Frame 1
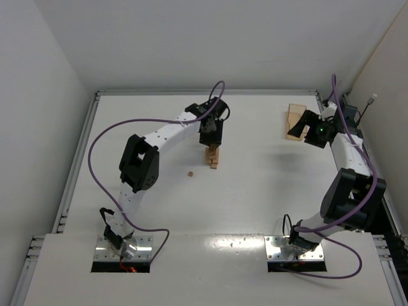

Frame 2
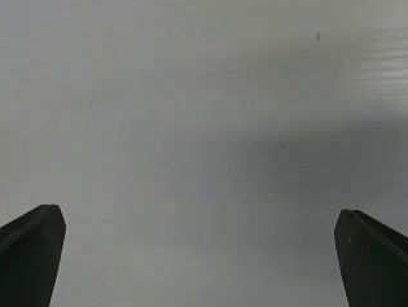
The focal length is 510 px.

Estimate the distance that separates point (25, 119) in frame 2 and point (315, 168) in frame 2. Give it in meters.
0.220 m.

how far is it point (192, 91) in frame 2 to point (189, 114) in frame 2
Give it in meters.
0.014 m.

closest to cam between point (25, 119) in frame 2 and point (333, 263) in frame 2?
Point (333, 263) in frame 2.

